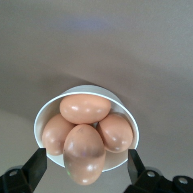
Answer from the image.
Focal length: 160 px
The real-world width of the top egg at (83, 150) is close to 43 mm.
